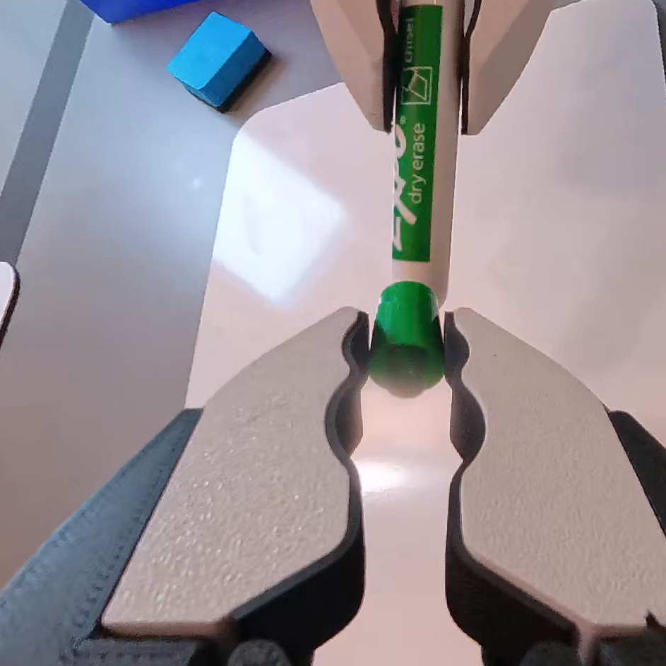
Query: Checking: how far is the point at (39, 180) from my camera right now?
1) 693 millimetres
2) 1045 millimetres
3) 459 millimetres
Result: 3
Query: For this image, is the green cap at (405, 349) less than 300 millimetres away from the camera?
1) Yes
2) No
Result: 1
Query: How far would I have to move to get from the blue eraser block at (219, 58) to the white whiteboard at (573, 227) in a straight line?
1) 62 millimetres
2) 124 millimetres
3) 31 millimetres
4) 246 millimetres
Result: 4
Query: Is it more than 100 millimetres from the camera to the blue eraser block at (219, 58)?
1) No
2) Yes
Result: 2
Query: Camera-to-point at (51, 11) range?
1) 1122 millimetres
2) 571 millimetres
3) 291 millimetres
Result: 2
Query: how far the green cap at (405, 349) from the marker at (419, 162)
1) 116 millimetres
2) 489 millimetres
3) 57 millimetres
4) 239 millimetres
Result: 3
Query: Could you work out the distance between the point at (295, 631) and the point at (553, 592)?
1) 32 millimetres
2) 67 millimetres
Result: 1
